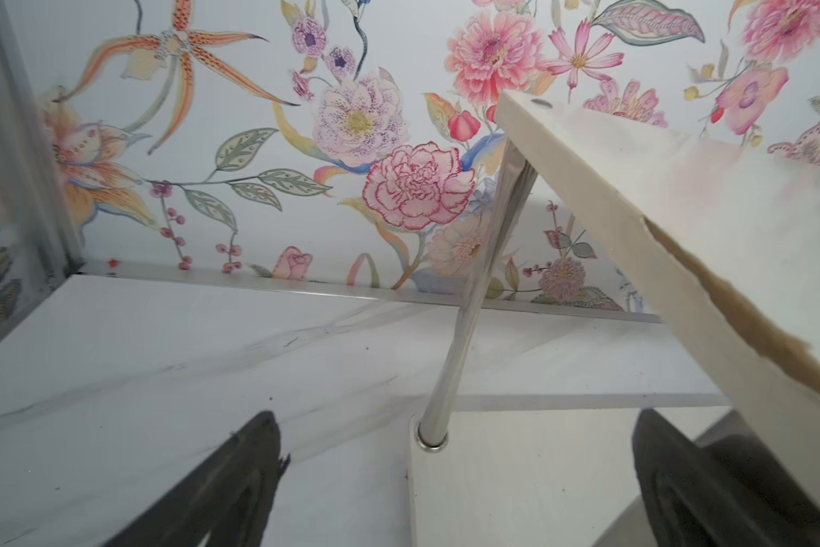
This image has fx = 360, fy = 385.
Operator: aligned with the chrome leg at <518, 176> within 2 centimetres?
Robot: no
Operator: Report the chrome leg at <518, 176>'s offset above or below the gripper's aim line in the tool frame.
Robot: 2.1 centimetres up
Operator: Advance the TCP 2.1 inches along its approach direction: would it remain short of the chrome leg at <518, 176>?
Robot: yes
